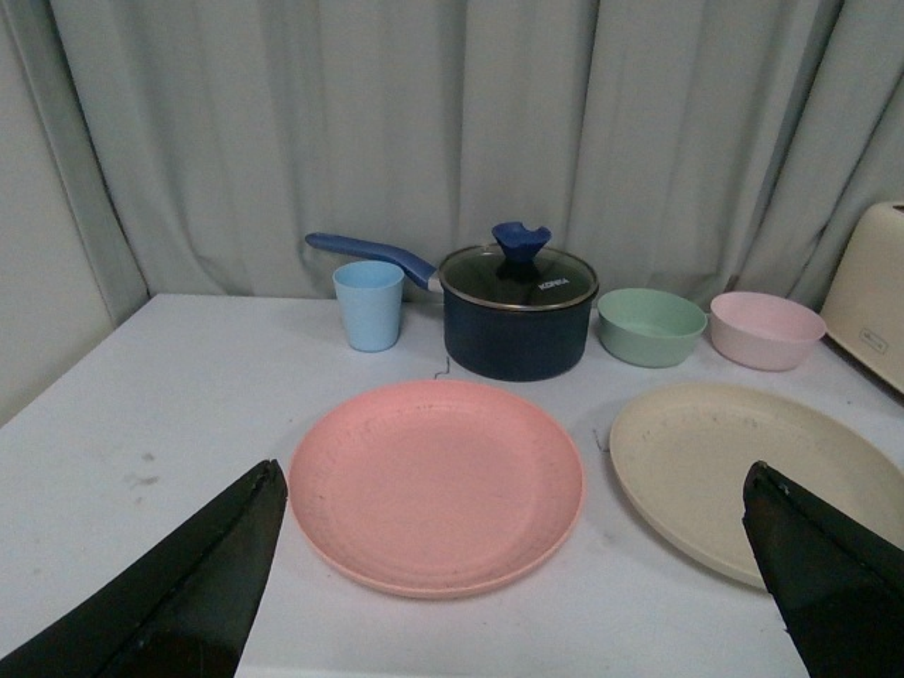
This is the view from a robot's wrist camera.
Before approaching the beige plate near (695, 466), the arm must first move 19.7 centimeters right and 25.4 centimeters down.
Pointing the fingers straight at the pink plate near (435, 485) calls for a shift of 2.1 centimeters left and 25.3 centimeters down.
